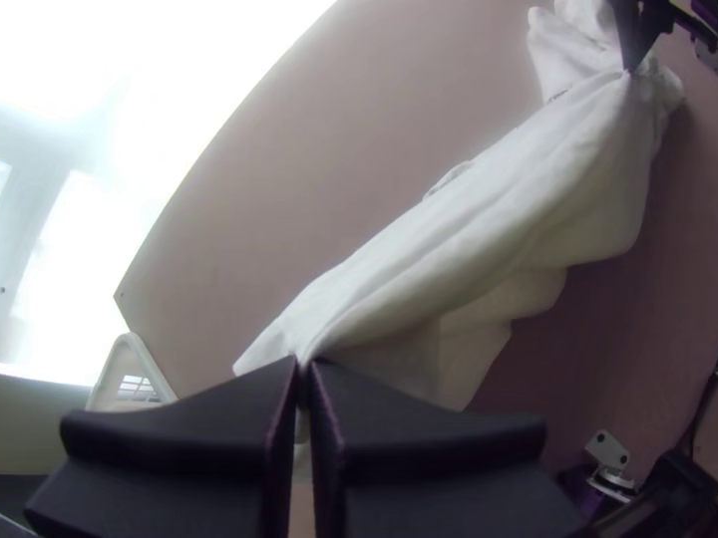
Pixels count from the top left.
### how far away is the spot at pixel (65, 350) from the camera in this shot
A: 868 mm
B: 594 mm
B

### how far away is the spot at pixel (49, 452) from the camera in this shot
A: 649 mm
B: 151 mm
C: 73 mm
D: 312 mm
A

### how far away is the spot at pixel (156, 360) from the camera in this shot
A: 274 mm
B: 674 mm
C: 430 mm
C

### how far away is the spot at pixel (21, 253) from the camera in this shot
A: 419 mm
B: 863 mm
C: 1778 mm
A

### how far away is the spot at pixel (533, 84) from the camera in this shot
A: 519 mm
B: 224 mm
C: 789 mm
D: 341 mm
D

